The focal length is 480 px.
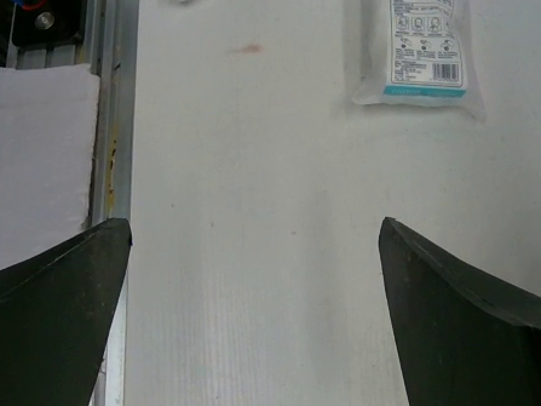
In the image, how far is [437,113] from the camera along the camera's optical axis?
381 mm

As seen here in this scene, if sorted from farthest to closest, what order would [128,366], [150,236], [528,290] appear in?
[150,236] > [128,366] > [528,290]

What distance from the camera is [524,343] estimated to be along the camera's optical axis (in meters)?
0.067

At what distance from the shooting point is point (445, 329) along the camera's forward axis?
0.097m

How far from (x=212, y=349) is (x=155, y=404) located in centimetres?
5.6

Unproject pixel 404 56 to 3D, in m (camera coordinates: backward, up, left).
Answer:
(-0.347, 0.109, -0.100)

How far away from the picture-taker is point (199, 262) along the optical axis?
0.374m

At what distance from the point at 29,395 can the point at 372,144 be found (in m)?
0.326

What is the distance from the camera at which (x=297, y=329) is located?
0.352 metres

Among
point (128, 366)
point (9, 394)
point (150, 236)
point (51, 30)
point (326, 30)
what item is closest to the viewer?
point (9, 394)

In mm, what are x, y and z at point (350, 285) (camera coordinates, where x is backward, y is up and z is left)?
(-355, -61, -59)

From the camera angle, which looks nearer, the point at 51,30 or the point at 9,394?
the point at 9,394

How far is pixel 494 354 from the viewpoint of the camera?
0.076m

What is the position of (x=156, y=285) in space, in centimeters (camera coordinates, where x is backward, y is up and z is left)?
(-37.4, -6.4, 8.9)

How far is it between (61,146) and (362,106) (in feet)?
0.869

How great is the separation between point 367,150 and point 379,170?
0.062 feet

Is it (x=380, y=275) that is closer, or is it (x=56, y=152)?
(x=380, y=275)

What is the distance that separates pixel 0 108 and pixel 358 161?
33.3cm

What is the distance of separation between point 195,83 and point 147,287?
180 mm

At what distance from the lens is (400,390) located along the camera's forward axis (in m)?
0.332

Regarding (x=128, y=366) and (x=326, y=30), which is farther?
(x=326, y=30)

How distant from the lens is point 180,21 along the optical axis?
0.438 m

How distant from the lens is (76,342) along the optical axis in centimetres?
11.4
